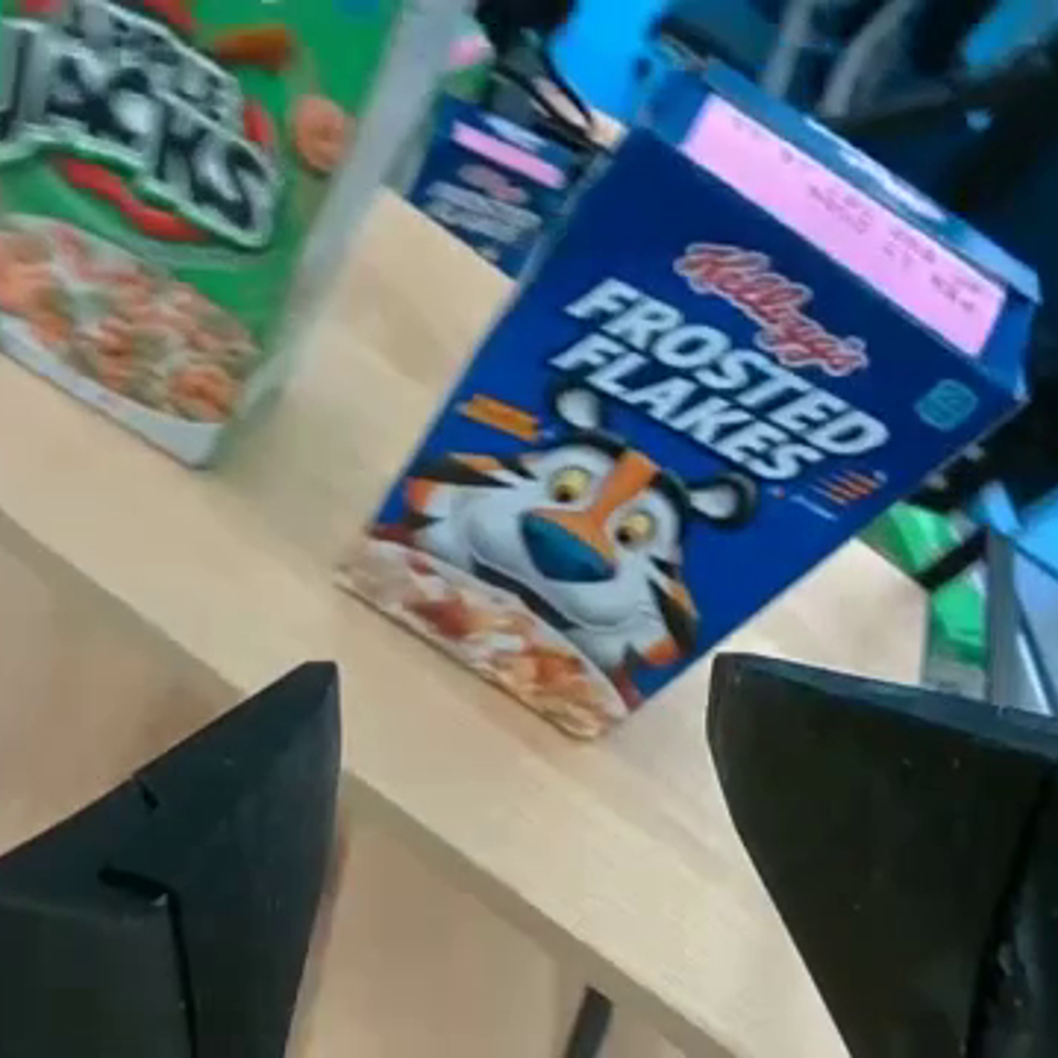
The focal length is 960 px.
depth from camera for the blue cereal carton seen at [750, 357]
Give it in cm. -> 15.5 centimetres
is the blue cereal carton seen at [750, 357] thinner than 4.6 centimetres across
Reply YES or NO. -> NO
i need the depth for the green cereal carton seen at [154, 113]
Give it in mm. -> 166 millimetres
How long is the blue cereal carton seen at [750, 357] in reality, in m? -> 0.128 metres
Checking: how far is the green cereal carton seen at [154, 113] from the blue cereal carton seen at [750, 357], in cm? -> 11.1 centimetres
